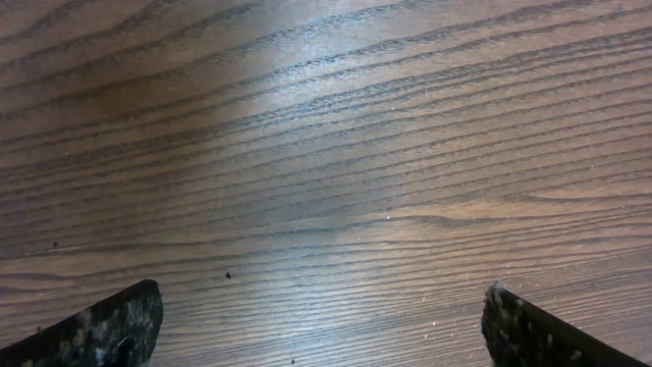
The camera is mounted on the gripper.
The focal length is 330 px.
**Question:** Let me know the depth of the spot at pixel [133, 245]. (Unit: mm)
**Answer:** Maybe 157 mm.

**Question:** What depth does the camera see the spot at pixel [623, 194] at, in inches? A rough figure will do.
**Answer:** The spot at pixel [623, 194] sits about 9 in away.

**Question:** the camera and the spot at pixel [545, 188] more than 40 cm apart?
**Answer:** No.

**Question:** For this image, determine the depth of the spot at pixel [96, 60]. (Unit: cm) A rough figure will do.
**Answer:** I'd say 13 cm.

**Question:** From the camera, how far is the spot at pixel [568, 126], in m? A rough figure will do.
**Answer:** Somewhere near 0.19 m.

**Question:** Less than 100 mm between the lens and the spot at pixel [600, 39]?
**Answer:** No.

